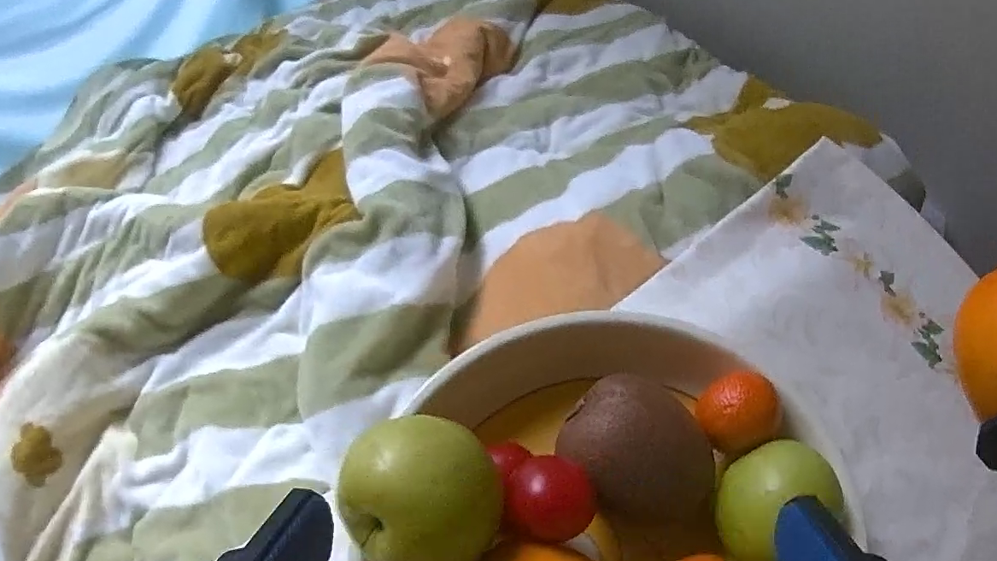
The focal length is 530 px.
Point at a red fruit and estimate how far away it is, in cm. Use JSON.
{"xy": [552, 502], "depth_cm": 16.5}
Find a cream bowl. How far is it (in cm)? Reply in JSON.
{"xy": [524, 359], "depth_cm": 22.0}
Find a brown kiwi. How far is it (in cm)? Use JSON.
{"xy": [647, 460], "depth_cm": 18.3}
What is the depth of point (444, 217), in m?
0.483
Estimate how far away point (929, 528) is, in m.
0.213
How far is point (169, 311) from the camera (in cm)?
42.9
